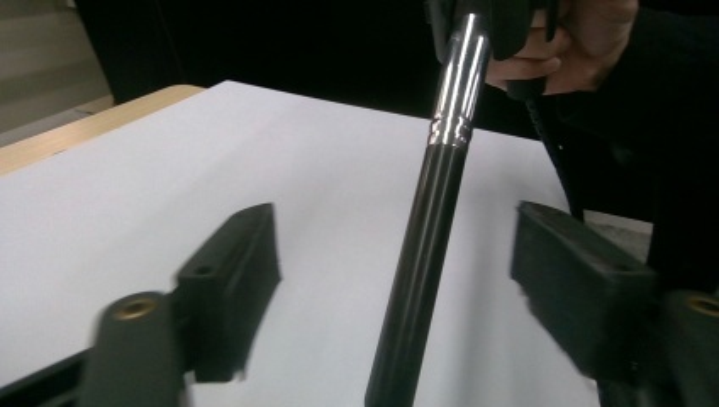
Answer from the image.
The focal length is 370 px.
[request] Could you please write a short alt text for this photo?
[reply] A slender black rod with a shiny silver section stands between two dark gripper jaws above a white surface.
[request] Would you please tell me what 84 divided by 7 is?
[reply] 84 divided by 7 is 12.
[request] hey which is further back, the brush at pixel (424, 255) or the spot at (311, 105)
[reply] The spot at (311, 105).
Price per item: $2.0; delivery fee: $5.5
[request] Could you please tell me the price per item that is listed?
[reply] $2.0 per item
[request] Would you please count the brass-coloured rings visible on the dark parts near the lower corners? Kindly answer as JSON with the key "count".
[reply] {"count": 2}
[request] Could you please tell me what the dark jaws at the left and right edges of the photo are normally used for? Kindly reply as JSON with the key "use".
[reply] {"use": "gripping and holding objects"}
